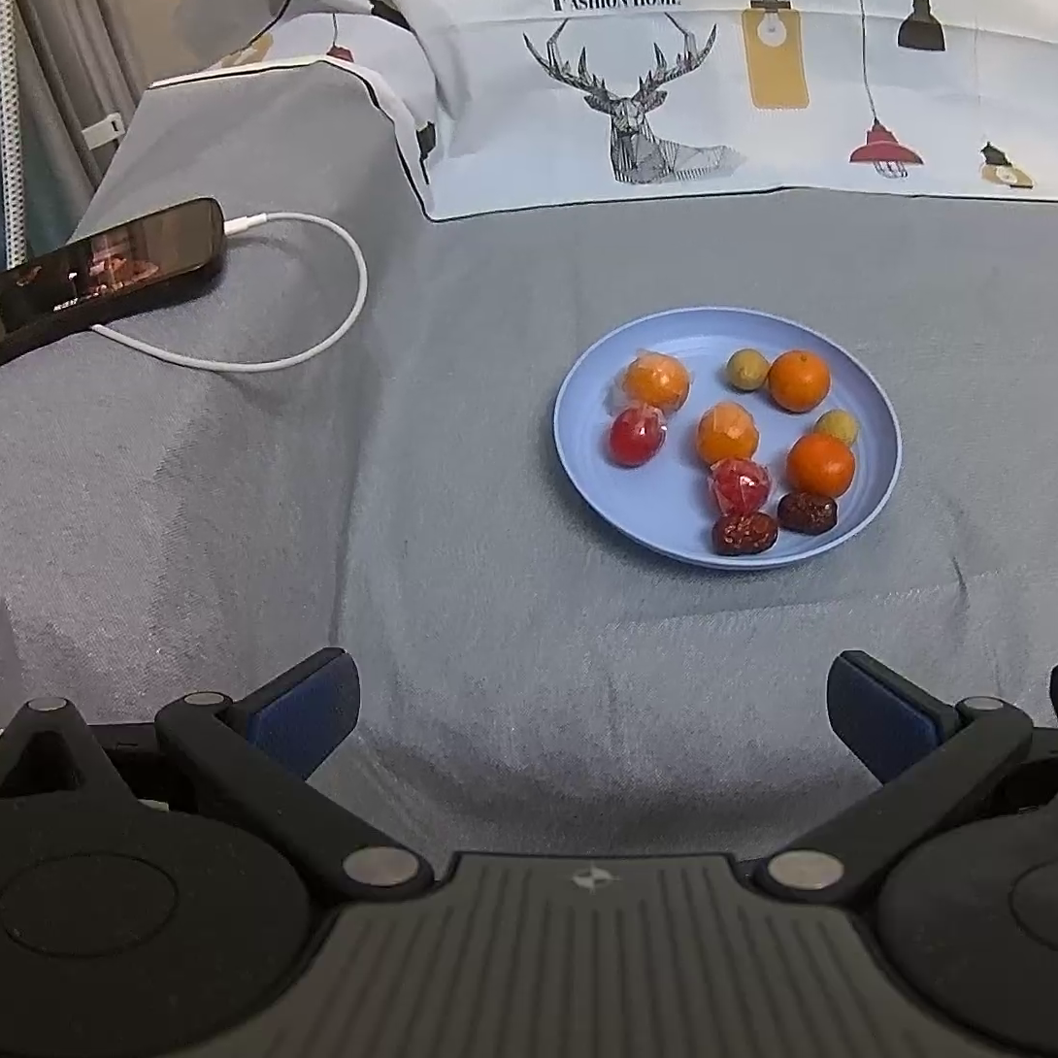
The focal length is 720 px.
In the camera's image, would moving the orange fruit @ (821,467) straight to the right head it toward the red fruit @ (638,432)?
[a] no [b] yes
a
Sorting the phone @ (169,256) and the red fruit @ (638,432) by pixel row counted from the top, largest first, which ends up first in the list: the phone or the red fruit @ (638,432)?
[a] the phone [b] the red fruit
b
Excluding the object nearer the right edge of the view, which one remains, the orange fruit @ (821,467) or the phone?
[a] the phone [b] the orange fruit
a
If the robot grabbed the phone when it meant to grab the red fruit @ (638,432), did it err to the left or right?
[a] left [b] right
a
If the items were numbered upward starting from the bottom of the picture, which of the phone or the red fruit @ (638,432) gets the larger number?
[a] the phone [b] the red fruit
a
